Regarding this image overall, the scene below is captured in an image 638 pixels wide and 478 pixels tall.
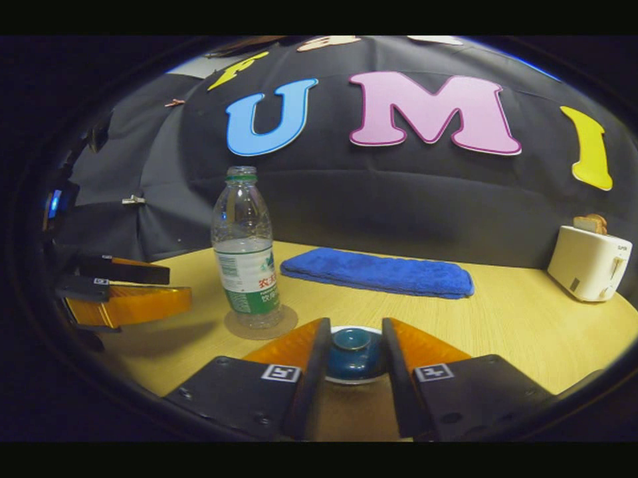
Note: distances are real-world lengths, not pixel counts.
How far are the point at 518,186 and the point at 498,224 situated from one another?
0.118m

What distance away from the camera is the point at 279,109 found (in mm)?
520

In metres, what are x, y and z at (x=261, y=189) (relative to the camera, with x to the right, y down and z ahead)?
(-0.183, -0.173, 0.629)

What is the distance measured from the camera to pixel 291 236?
65.4 centimetres

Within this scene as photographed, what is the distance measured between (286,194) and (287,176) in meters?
0.062

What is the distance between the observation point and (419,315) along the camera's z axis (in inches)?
9.96

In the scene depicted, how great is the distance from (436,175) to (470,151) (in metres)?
0.107

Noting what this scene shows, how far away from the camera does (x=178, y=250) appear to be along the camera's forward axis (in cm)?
81.3

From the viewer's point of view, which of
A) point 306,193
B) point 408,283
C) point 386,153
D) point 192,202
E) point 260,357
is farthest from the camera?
point 192,202

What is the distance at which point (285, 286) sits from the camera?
371mm

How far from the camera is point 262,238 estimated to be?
0.677ft

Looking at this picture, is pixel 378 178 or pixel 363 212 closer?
pixel 378 178

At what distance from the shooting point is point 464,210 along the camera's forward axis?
392 mm

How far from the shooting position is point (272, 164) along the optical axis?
0.578 m

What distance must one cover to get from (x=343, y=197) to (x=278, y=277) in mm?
273

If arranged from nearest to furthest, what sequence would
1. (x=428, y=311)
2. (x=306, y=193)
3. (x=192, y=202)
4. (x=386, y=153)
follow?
(x=428, y=311) → (x=386, y=153) → (x=306, y=193) → (x=192, y=202)

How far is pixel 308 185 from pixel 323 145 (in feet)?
0.421

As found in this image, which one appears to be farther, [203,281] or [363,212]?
[363,212]

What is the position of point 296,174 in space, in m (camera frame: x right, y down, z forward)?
(-0.066, -0.201, 0.557)

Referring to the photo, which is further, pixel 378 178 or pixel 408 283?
pixel 378 178

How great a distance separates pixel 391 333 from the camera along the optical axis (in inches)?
4.38

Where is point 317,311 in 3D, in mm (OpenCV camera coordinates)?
(-5, 117, 285)

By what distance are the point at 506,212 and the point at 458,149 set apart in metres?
0.199
